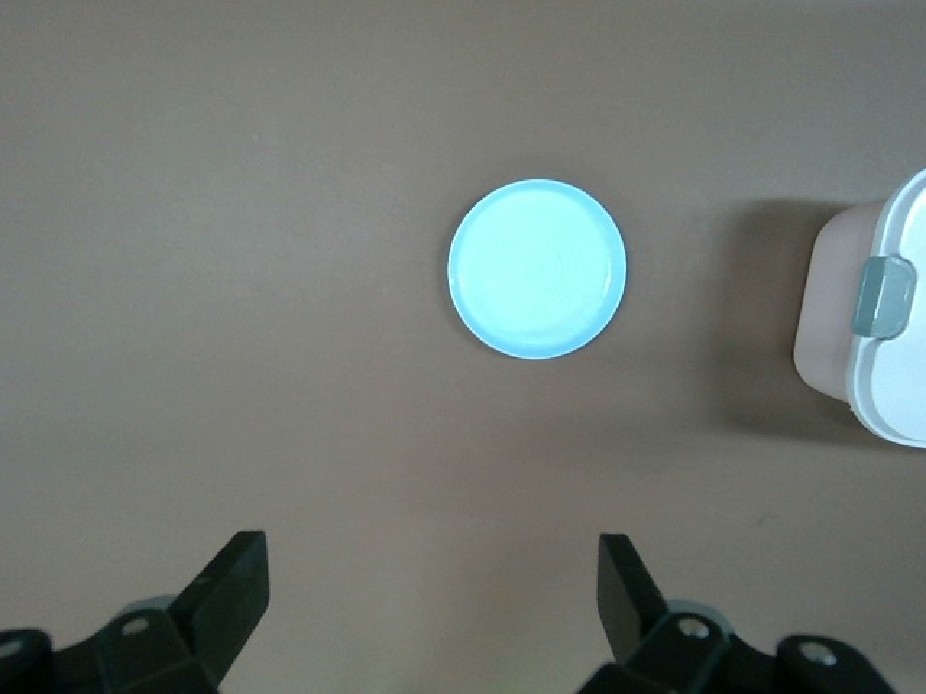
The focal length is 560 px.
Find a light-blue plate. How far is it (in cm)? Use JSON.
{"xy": [537, 269], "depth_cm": 59.7}
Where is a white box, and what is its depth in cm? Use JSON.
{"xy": [886, 333], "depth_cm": 45.0}
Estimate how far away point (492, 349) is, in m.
0.613
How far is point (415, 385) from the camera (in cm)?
61.9
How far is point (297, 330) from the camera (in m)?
0.613
